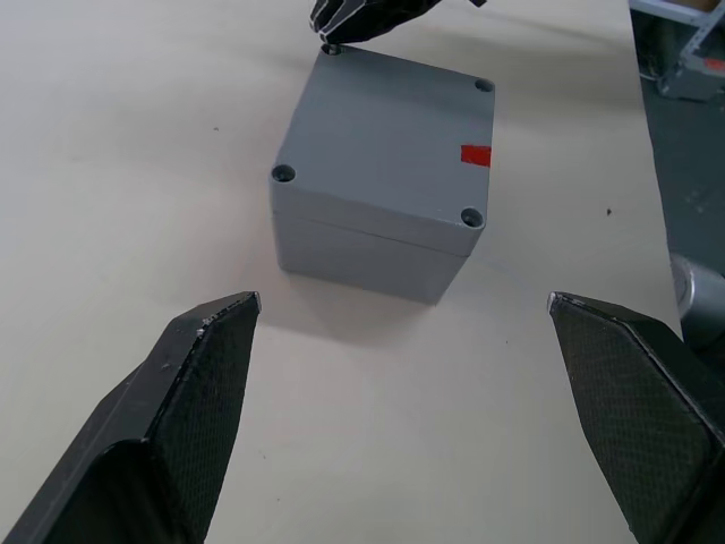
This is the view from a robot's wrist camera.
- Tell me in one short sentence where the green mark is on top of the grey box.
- The mark on top of the grey box is red, not green, and it is near the right edge.
- Measure the width of the lid seen at (x=399, y=138) from the image.
- approx. 7.1 centimetres
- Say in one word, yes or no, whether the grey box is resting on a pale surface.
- Yes
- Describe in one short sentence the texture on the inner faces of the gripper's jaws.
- The inner faces of the black jaws have a fine, mesh-like texture.
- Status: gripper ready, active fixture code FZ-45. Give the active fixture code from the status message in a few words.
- Fixture code FZ-45
